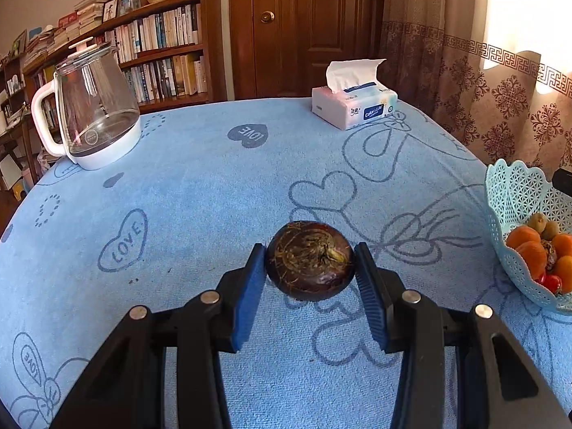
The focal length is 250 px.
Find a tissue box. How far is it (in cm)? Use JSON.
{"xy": [361, 106], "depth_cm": 37.4}
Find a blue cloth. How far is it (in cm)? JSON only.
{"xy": [149, 229], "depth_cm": 21.5}
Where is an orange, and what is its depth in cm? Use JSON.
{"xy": [517, 236], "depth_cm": 17.8}
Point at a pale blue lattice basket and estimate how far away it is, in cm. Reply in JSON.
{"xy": [517, 190], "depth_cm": 23.8}
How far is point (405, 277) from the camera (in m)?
0.185
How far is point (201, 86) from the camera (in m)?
1.089
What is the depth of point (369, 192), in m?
0.269
